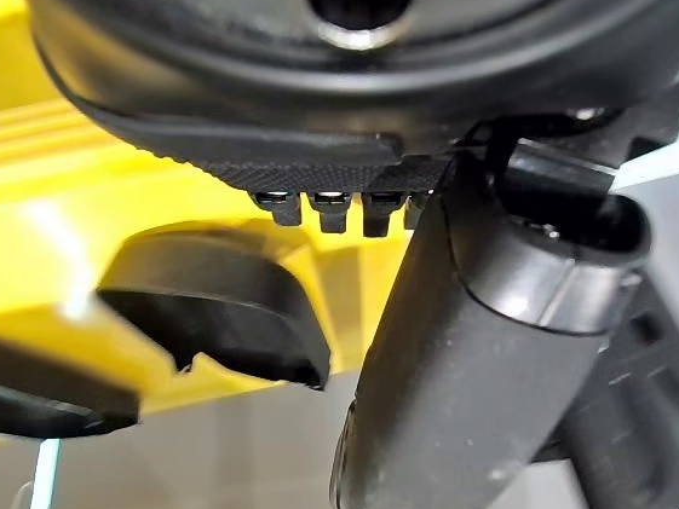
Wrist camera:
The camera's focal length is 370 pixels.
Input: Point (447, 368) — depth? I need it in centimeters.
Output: 6.6
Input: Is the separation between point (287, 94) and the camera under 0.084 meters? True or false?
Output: True.
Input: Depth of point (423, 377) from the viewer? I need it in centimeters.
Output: 7.1
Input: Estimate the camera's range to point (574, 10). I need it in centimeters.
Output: 4.4
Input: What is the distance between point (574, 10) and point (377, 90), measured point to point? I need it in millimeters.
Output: 26
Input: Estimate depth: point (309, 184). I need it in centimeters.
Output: 9.3
